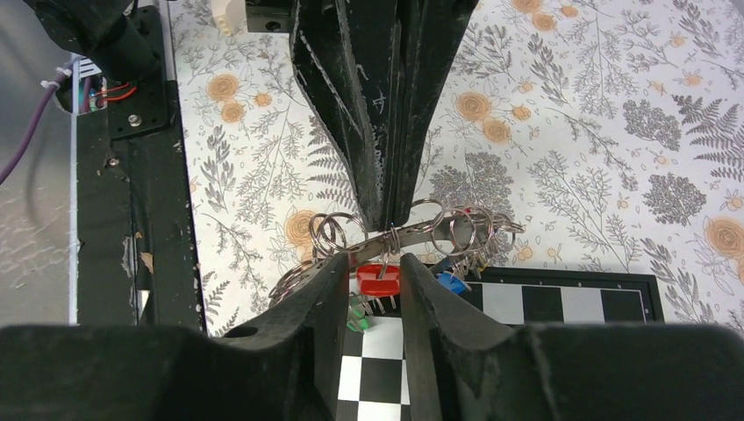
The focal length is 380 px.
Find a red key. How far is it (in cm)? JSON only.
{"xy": [375, 287], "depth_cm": 18.2}
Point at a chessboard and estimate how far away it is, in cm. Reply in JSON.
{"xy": [523, 296], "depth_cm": 34.5}
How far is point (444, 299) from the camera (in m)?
0.096
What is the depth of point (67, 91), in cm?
47.2
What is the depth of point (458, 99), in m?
0.444
